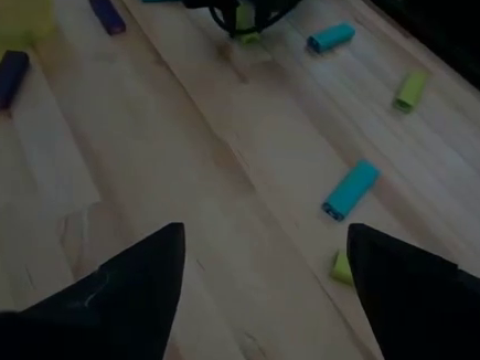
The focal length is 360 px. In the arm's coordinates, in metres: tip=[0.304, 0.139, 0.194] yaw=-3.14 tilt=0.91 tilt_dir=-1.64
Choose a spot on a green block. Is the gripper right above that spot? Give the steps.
Green block: at (340, 274)
Spot straight below the gripper: (221, 331)
Gap right in the image: about 0.106 m
Gap up in the image: about 0.049 m
Image right, in the arm's axes = (cos(yaw), sin(yaw)) = (cos(-3.14), sin(-3.14)) = (-1.000, -0.002)
Image up, in the arm's axes = (-sin(yaw), cos(yaw)) = (0.002, -1.000)
Move = gap right * image right + gap up * image up = 0.106 * (-1.000, -0.002) + 0.049 * (0.002, -1.000) = (-0.106, -0.049) m
New position = tip + move = (0.304, 0.139) + (-0.106, -0.049) = (0.198, 0.090) m
Distance to move = sqrt((-0.106)^2 + (-0.049)^2) = 0.117 m
Lined up (within 0.02 m)? 0.117 >= 0.02, so no
